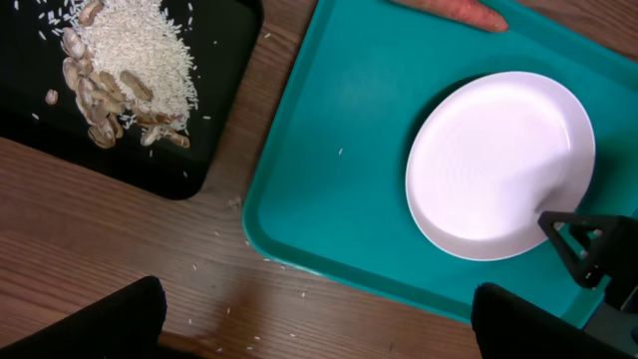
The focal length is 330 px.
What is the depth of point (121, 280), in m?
0.341
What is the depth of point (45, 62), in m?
0.278
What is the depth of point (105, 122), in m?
0.286
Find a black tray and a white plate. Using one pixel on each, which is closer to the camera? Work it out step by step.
Black tray: at (226, 19), depth ≈ 27.6 cm
White plate: at (503, 153), depth ≈ 32.3 cm
Depths: 27.6 < 32.3
Answer: black tray
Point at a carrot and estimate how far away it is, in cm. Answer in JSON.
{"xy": [481, 19], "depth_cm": 27.5}
